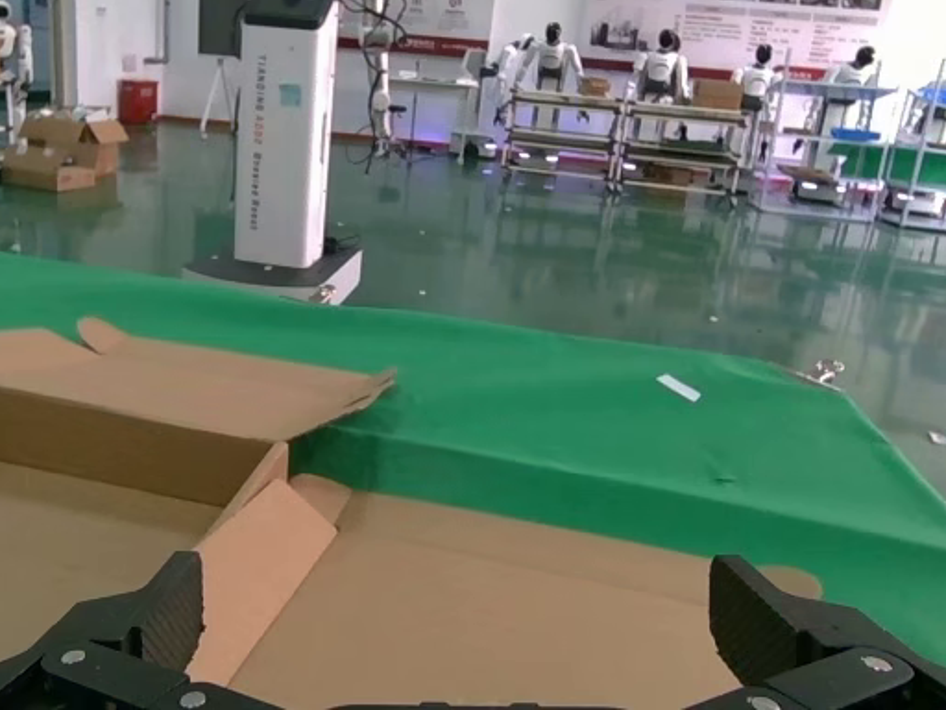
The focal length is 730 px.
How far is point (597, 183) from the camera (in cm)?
603.8
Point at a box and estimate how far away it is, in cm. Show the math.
Position in the image: (715, 95)
Opposite edges: (695, 92), (741, 97)
Size in the image = √((741 - 695)² + (97 - 92)²) = 46 px
True size ≈ 35.2 cm
Distance from the camera = focal length × true size / size in the image = 730 × 35.2 / 46 = 558.6 cm
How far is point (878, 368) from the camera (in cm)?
287.9
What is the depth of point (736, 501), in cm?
48.2
